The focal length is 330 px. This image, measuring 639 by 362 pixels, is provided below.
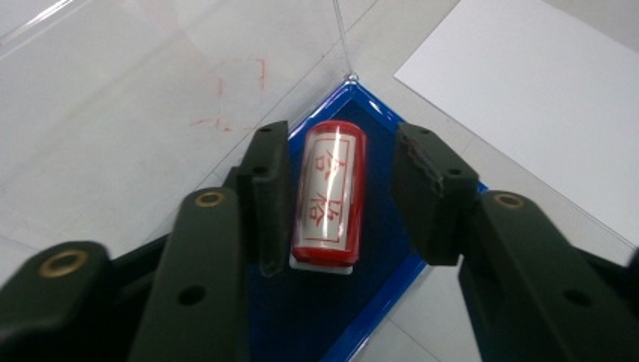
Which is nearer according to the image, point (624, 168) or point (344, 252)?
point (344, 252)

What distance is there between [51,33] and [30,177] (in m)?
0.09

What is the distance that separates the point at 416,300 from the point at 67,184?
0.572 ft

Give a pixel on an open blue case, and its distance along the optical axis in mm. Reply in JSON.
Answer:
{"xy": [377, 113], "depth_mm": 156}

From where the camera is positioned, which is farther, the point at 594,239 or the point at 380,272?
the point at 594,239

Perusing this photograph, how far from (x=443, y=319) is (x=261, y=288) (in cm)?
8.1

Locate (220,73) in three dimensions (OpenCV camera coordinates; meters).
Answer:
(-0.054, -0.059, 0.178)

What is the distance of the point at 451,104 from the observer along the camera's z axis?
176 mm

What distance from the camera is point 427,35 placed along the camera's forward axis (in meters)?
0.19

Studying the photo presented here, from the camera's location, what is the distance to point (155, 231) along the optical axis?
15.2 centimetres

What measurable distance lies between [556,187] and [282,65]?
0.16m

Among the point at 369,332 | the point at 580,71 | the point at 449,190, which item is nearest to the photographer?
the point at 449,190

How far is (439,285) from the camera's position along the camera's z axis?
0.485 ft

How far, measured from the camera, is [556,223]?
0.16 meters

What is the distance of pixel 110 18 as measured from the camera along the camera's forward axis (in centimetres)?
18.7

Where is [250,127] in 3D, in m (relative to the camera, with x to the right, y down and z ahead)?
(-0.036, -0.028, 0.169)

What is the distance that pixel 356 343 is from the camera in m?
0.13

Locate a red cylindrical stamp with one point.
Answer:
[329,193]

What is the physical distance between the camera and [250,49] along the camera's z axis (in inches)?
7.22
